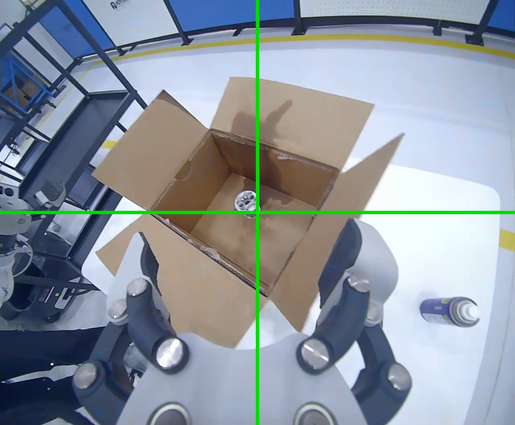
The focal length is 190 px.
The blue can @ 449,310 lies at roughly twenty-six centimetres from the camera.
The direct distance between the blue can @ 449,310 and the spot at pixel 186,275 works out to forty centimetres.
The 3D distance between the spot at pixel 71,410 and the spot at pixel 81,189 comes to one hundred thirty-nine centimetres.
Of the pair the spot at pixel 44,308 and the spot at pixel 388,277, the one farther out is the spot at pixel 44,308.
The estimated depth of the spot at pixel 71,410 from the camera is sixty-four centimetres.
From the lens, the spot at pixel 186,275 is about thirty-one centimetres away.
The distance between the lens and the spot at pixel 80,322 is one hundred twenty-seven centimetres.
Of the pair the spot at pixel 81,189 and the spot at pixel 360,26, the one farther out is the spot at pixel 360,26.
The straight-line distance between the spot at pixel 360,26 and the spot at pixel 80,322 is three hundred forty-one centimetres.
